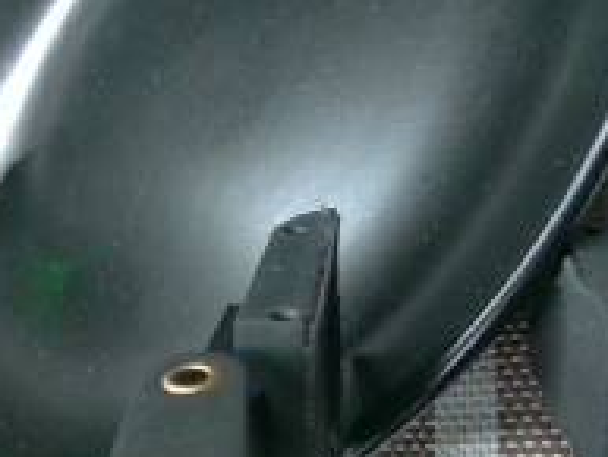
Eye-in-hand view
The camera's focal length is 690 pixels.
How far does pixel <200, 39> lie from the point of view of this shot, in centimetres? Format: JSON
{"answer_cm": 18.0}
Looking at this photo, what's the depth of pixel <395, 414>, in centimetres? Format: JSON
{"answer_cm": 8.0}
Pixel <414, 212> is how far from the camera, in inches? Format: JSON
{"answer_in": 4.2}
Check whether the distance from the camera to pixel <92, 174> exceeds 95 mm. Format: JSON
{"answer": true}
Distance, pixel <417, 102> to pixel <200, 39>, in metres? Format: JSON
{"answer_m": 0.081}
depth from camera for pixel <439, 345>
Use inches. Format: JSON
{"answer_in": 3.2}
